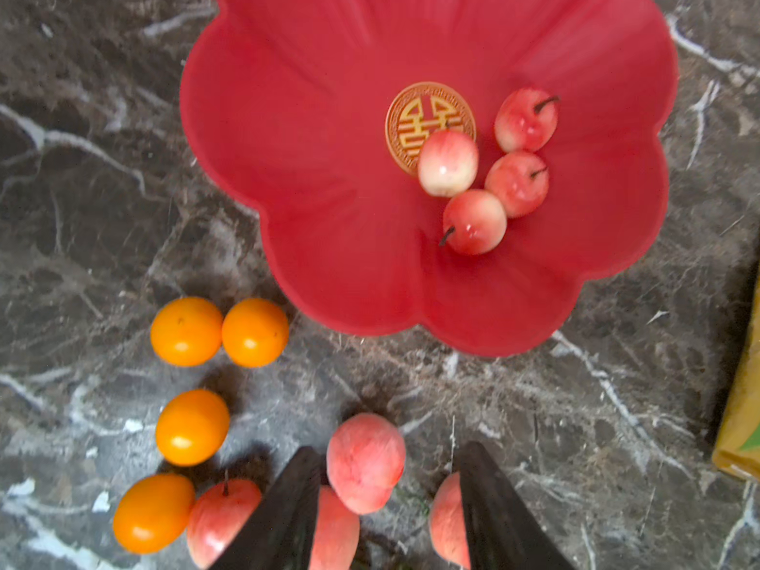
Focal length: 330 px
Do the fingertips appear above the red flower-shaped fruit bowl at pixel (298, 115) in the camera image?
no
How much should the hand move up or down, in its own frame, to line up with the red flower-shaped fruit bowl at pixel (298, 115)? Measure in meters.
up: 0.082
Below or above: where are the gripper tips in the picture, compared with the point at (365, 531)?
above
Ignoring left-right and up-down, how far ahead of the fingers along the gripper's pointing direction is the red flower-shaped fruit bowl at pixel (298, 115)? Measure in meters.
0.144
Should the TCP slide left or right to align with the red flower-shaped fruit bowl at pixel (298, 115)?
left
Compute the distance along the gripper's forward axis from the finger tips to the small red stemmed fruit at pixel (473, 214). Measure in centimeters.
11.3
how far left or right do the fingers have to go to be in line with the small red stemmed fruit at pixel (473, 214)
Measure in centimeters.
right: 4.5
